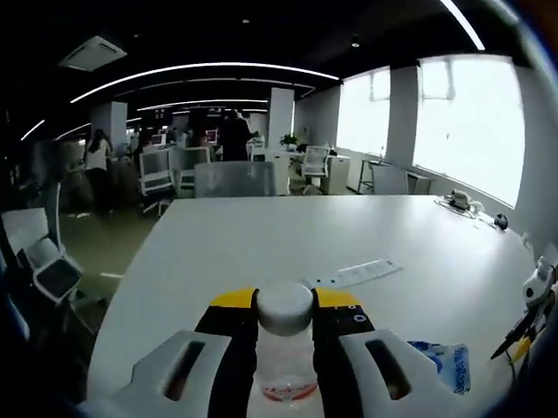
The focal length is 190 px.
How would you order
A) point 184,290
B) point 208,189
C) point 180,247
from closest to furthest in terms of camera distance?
point 184,290 < point 180,247 < point 208,189

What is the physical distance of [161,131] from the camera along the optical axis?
103.72 inches

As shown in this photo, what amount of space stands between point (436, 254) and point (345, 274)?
38.4cm

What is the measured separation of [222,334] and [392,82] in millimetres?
3669

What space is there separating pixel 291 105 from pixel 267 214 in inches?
214.25

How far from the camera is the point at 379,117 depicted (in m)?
2.799

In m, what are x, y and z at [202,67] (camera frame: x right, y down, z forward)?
(-1.888, -3.425, 3.303)

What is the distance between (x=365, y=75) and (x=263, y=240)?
412.9 centimetres

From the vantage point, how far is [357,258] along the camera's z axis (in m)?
0.472

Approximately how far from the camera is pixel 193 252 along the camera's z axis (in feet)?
1.505

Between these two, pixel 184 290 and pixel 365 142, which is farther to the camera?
pixel 365 142

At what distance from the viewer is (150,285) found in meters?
0.320

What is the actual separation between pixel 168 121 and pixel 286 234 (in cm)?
331.6

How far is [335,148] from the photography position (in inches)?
169.48

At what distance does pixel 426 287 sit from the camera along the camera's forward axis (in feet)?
1.108

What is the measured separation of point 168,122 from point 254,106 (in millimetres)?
3192

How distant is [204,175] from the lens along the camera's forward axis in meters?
0.884

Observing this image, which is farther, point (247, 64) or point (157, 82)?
point (157, 82)

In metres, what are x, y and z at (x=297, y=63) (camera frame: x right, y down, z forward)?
(0.392, -3.268, 3.275)

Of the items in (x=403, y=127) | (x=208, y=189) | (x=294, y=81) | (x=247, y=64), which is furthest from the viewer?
(x=294, y=81)

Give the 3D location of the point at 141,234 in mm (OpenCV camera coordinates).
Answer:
(-1673, 316, 1817)

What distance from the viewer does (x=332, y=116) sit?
427.2 centimetres

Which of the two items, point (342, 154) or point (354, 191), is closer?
point (354, 191)
